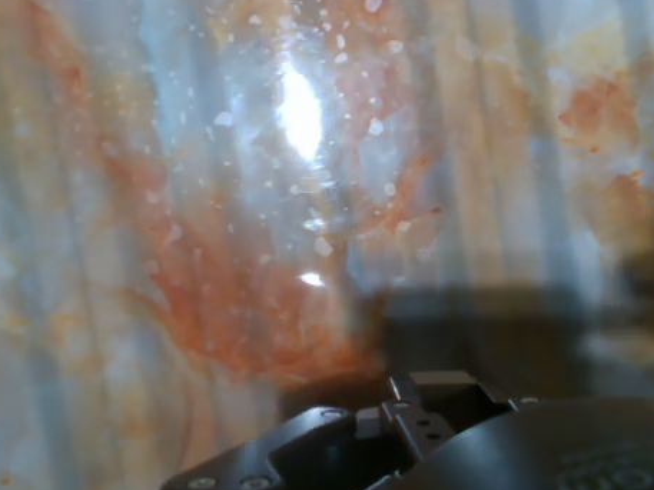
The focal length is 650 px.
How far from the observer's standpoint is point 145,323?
0.925 feet

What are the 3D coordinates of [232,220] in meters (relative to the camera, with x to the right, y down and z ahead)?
(-0.041, -0.011, 0.279)

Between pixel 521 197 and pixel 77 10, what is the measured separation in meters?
0.204

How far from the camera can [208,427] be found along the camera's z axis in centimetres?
28.5

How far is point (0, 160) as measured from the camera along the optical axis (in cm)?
27.8

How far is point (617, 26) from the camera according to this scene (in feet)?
0.892

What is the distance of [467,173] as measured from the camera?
27.7 centimetres

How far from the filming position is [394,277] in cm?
28.0

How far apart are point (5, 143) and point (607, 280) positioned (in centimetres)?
26.5

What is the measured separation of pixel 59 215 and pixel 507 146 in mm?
194

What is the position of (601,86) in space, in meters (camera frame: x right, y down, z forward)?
(0.116, -0.067, 0.274)

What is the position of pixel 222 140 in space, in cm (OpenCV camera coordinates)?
(-4.5, -4.5, 27.7)

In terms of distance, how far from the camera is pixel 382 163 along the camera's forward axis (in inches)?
10.91

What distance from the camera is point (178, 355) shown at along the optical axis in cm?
28.3

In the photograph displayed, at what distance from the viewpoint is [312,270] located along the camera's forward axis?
0.280m

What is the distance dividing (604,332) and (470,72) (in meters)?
0.127

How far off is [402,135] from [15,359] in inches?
7.62

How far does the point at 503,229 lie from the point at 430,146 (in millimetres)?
48
